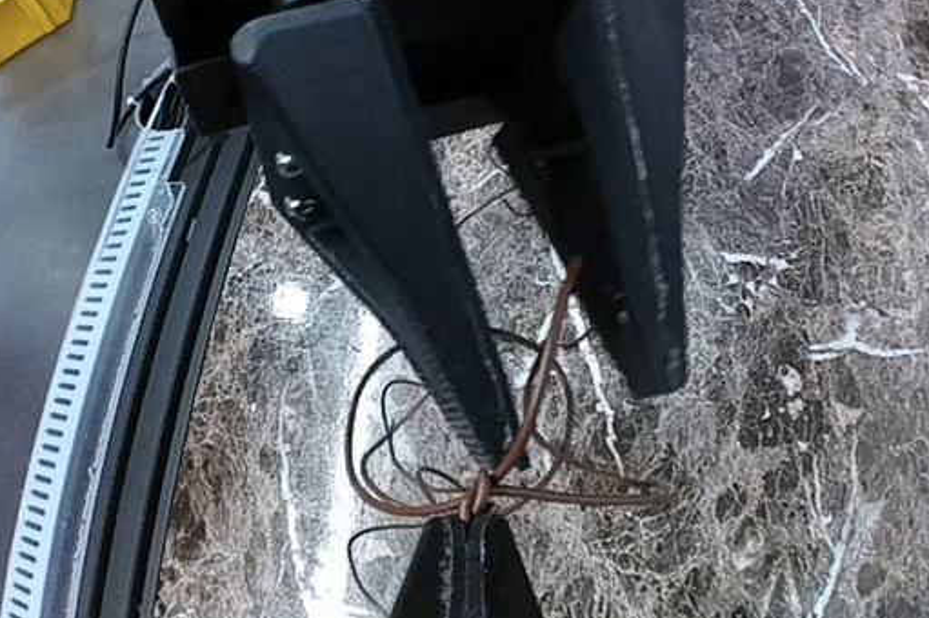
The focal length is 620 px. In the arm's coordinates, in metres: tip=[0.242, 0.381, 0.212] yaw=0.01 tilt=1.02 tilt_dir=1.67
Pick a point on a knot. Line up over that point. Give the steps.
Knot: at (477, 497)
Where the gripper would land: (531, 563)
Error right in the picture ≈ 0.003 m
Error up in the picture ≈ 0.007 m
Picture right, in the arm's axes = (cos(yaw), sin(yaw)) = (cos(0.01), sin(0.01)) = (1.000, 0.010)
Picture up, in the arm's axes = (-sin(yaw), cos(yaw)) = (-0.010, 1.000)
Move = error right * picture right + error up * picture up = 0.003 * (1.000, 0.010) + 0.007 * (-0.010, 1.000) = (0.003, 0.007) m
New position = tip + move = (0.242, 0.381) + (0.003, 0.007) = (0.245, 0.388) m
Distance to move = sqrt(0.003^2 + 0.007^2) = 0.008 m
Already lined up (within 0.02 m)? 0.008 < 0.02, so yes
